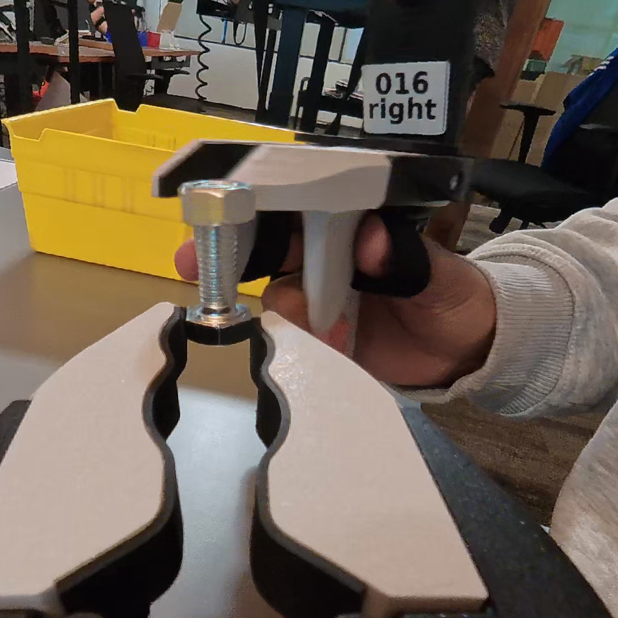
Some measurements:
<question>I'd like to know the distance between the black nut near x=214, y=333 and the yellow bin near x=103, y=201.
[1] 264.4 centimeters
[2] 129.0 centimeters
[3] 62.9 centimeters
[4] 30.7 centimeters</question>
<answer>[4] 30.7 centimeters</answer>
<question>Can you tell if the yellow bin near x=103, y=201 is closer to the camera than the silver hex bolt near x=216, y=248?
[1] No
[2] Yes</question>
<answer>[1] No</answer>
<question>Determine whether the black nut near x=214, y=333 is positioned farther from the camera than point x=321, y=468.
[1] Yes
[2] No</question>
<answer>[1] Yes</answer>
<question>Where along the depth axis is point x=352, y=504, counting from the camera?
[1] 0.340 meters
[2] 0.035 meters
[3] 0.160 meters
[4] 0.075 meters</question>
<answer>[4] 0.075 meters</answer>
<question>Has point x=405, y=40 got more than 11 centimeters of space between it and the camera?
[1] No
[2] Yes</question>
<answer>[2] Yes</answer>
